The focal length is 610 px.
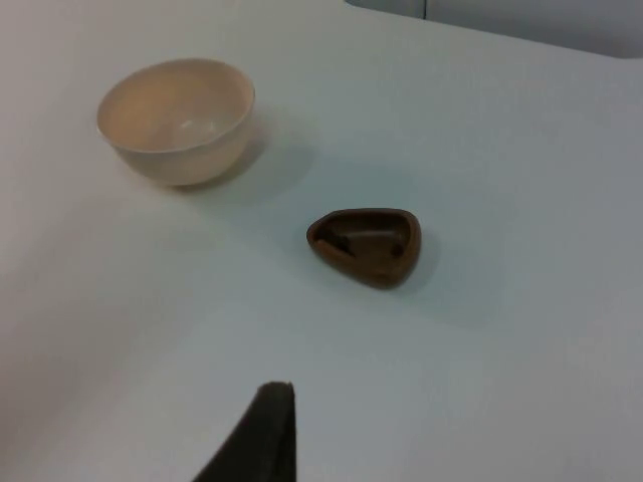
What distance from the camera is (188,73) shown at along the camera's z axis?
61.3 centimetres

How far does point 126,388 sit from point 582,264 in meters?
0.362

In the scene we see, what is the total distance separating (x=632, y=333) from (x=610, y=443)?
9.1 centimetres

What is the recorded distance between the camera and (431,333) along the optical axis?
45.6cm

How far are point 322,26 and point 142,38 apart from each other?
0.228 metres

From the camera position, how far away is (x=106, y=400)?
0.441m

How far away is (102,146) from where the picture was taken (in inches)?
25.20

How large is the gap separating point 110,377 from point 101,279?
3.89 inches

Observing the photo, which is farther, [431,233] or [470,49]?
[470,49]

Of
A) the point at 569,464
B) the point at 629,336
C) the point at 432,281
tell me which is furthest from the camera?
the point at 432,281

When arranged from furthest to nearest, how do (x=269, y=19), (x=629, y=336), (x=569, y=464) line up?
(x=269, y=19), (x=629, y=336), (x=569, y=464)

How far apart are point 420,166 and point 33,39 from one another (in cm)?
55.0

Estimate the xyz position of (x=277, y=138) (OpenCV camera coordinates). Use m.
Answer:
(-0.044, -0.124, 0.627)

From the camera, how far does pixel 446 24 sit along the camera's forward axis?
77.9cm

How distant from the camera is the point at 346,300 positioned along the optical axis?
483mm

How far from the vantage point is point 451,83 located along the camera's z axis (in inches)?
26.26

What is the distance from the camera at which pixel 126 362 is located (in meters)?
0.462

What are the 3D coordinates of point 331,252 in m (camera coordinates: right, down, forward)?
(0.009, -0.005, 0.494)

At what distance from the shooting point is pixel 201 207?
56.7 centimetres

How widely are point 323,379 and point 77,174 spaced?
34.4cm

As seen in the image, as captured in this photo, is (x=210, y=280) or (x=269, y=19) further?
(x=269, y=19)

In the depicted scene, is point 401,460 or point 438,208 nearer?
point 401,460

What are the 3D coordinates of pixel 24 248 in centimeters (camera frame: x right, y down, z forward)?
(-26.3, -0.9, 54.9)
